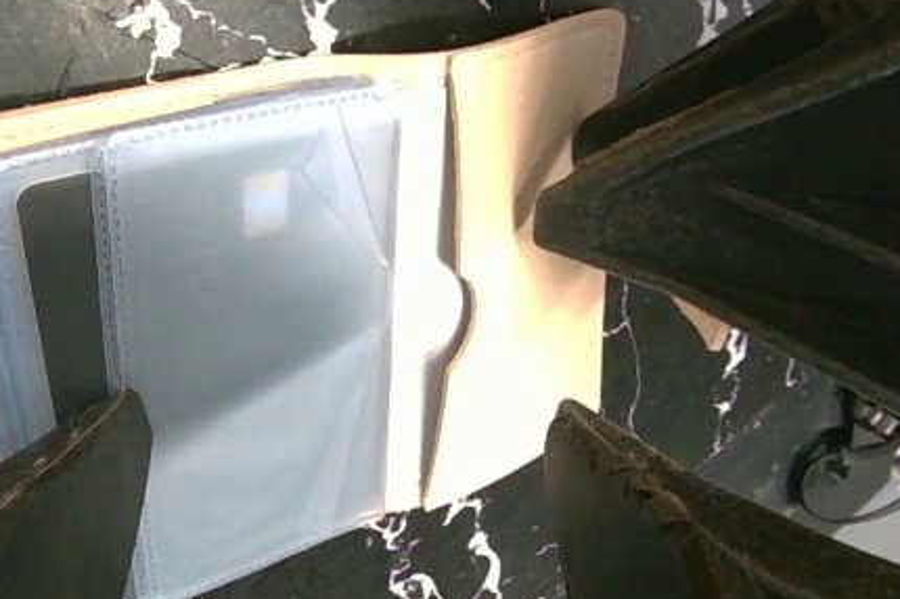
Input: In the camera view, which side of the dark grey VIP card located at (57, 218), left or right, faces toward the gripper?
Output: right
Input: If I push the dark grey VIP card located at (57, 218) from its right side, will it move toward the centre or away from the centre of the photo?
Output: away from the centre
